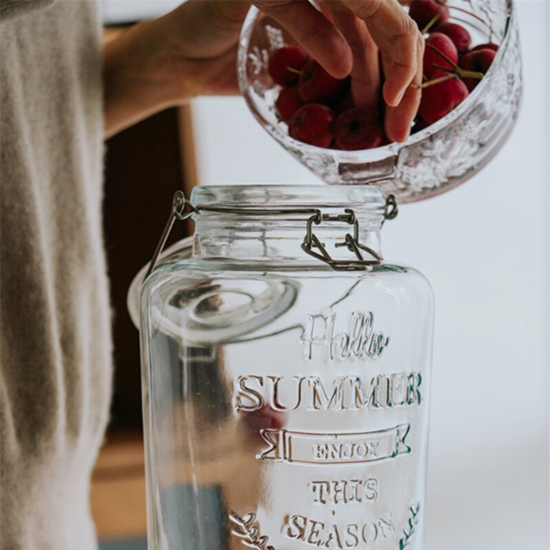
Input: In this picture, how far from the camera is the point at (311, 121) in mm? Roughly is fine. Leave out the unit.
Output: 710
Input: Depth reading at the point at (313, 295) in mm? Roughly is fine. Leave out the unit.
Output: 630
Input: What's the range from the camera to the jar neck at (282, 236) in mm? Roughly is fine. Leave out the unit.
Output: 658
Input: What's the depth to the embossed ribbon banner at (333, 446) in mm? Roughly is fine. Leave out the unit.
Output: 626
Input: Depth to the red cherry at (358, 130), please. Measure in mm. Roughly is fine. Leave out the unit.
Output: 700
